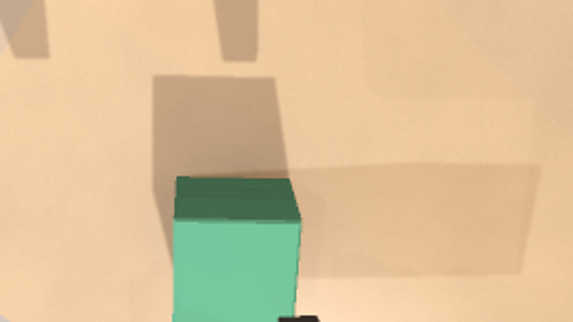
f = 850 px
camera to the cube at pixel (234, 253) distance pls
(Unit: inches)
7.2 inches
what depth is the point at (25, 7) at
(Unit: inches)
7.5 inches
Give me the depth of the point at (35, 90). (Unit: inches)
7.7 inches
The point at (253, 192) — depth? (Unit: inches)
7.8 inches
